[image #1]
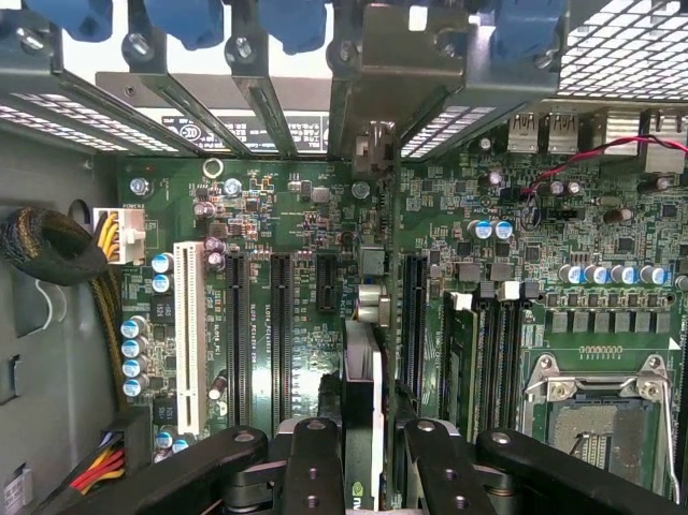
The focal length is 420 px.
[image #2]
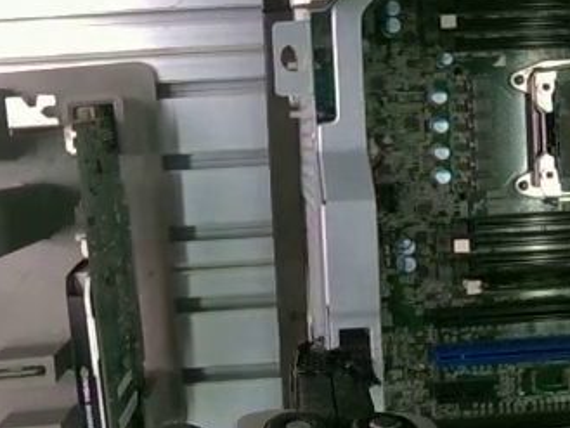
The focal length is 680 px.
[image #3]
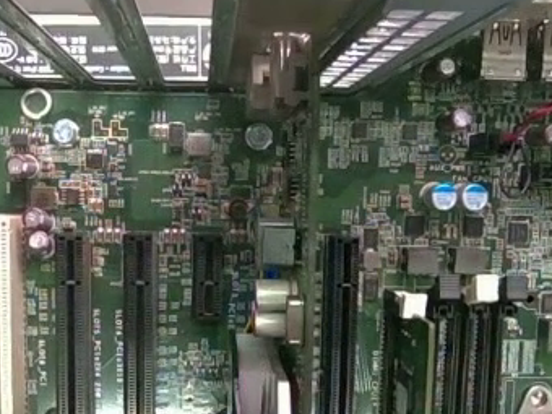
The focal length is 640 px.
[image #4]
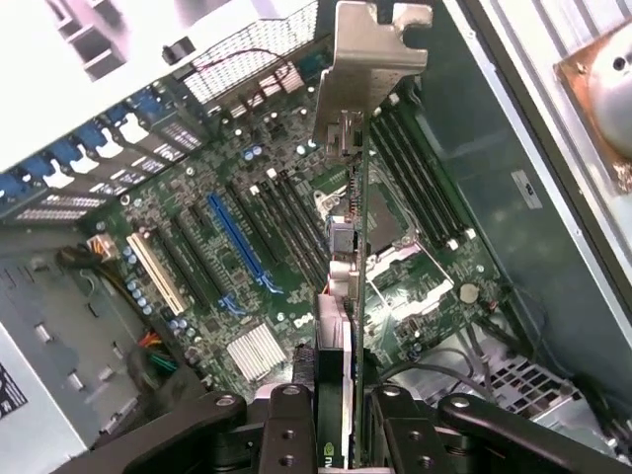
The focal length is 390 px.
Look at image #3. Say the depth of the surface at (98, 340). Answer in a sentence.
The camera's distance to the surface at (98, 340) comes out to 19.2 cm.
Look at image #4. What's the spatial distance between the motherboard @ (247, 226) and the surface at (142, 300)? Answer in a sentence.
Measured in 3D, the distance from the motherboard @ (247, 226) to the surface at (142, 300) is 12.1 cm.
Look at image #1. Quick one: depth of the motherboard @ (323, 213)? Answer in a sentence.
Seen from the camera, the motherboard @ (323, 213) lies at a depth of 19.5 cm.
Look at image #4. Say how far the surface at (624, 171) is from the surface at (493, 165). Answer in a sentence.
The estimated distance from the surface at (493, 165) to the surface at (624, 171) is 22.8 cm.
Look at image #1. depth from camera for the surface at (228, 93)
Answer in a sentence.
The surface at (228, 93) lies at roughly 10.1 cm from the camera.
